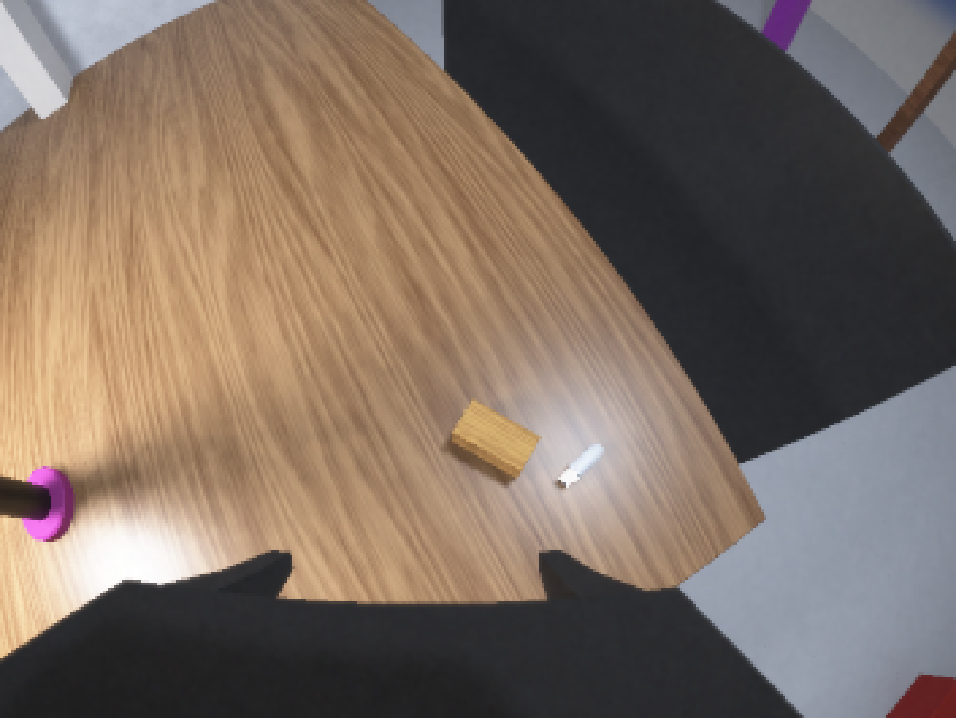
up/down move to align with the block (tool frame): Up: 0.5 cm
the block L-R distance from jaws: Right: 4.5 cm
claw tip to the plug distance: 31.4 cm
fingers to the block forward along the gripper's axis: 27.1 cm
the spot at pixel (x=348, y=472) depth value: 44.8 cm
